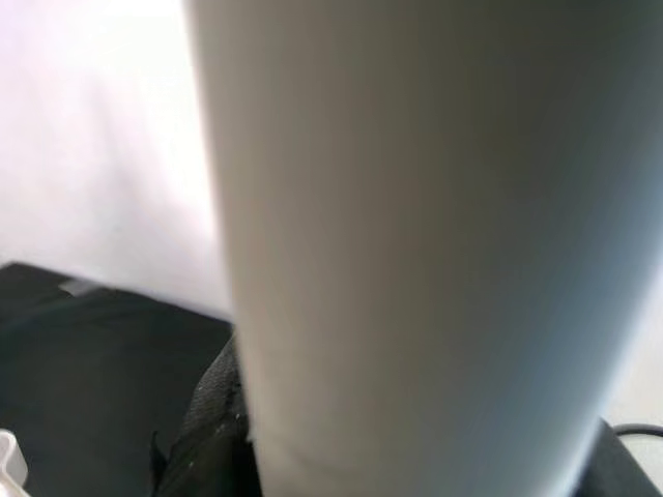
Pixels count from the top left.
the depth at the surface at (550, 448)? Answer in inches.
2.8 inches.
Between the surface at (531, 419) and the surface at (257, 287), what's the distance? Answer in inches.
2.8 inches.
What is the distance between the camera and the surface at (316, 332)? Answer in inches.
3.0 inches.
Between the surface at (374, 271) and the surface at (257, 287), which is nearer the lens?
The surface at (374, 271).
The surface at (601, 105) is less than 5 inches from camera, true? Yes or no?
Yes.
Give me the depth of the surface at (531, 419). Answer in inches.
2.8 inches.
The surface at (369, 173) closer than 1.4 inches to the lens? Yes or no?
No.
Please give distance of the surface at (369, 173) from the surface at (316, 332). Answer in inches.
1.2 inches.
